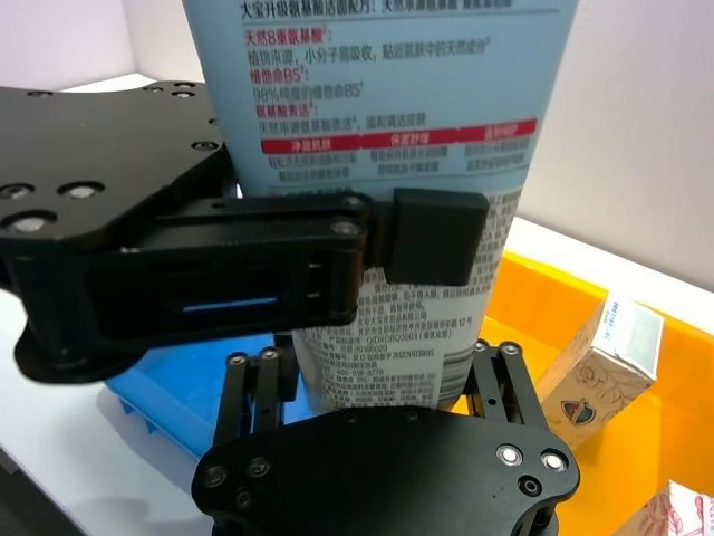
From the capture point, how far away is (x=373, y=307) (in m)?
0.10

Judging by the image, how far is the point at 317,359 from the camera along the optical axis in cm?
11.4

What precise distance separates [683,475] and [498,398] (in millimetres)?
225

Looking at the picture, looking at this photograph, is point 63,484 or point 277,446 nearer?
point 277,446

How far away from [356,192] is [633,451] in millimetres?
314

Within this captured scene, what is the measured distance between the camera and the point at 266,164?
8.0 centimetres

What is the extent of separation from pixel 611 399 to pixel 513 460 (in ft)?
0.59

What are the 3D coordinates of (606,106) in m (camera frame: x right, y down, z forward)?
(0.229, -0.148, 0.401)

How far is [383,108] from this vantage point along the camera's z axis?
75 millimetres

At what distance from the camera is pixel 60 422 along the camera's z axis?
0.954 ft

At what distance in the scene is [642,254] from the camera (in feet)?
1.48

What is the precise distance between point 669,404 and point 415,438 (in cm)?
31.2

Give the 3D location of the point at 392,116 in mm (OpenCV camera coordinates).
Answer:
(6, -26, 76)

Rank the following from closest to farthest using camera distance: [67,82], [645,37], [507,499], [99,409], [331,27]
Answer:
[331,27] < [507,499] < [99,409] < [645,37] < [67,82]

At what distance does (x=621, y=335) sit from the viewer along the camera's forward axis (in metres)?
0.25

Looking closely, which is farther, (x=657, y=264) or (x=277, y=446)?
(x=657, y=264)

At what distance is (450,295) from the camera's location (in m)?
0.10

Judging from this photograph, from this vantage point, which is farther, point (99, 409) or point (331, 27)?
point (99, 409)

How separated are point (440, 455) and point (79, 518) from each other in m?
0.25

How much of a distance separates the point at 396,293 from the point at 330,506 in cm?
5.0

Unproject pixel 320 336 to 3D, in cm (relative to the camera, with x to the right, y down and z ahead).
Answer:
(-0.9, 1.7, 10.7)

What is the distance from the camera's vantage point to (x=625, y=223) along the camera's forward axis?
445 millimetres

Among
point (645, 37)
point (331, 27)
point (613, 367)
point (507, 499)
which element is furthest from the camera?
point (645, 37)
